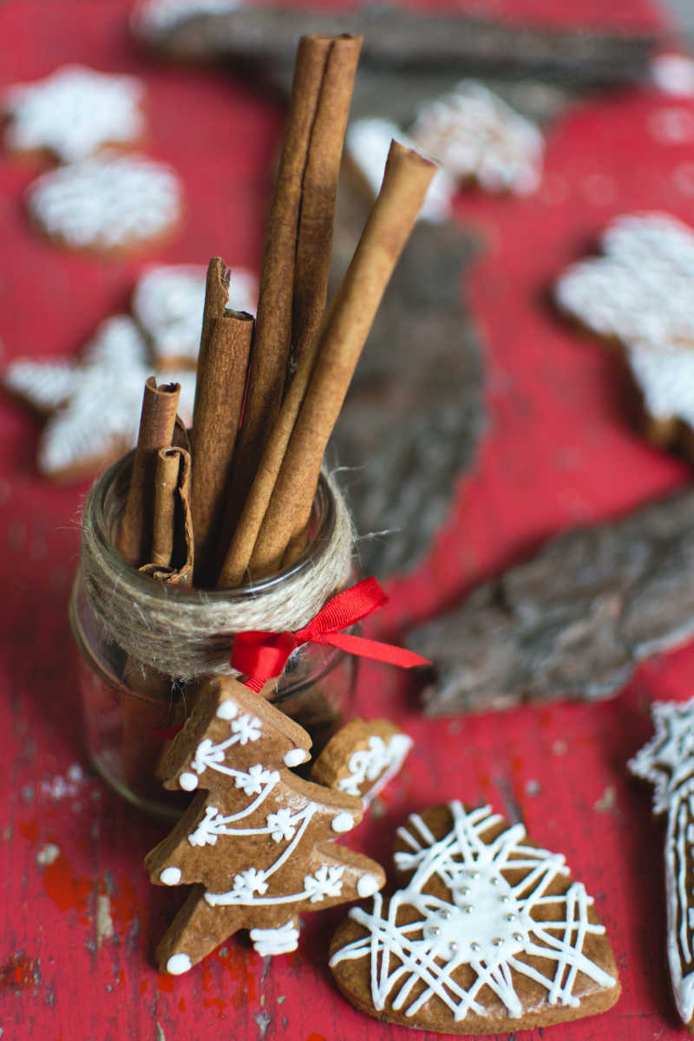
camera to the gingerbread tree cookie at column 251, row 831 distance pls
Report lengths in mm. The gingerbread tree cookie at column 251, row 831 sits about 354 millimetres away.
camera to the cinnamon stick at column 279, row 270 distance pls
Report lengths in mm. The cinnamon stick at column 279, row 270 sits about 348 millimetres away.
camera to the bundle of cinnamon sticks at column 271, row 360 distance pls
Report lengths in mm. The bundle of cinnamon sticks at column 271, row 360 sits about 354 millimetres away.
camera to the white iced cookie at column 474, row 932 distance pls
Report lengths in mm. The white iced cookie at column 474, row 932 sits about 367 millimetres away.
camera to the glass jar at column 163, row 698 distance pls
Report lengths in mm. The glass jar at column 163, row 698 sits about 366 millimetres away.
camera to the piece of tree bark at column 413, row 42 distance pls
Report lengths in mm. The piece of tree bark at column 413, row 42 sits about 692 millimetres away.
